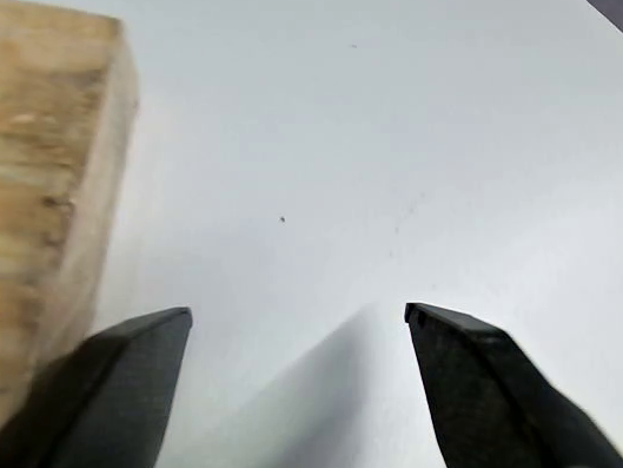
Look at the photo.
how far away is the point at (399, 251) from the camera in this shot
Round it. 13 centimetres
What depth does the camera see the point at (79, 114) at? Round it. 9 centimetres
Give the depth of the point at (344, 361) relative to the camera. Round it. 10 centimetres
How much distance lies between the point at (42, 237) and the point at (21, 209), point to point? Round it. 1 centimetre
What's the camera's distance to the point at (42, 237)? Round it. 8 centimetres
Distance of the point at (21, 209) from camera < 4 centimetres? no
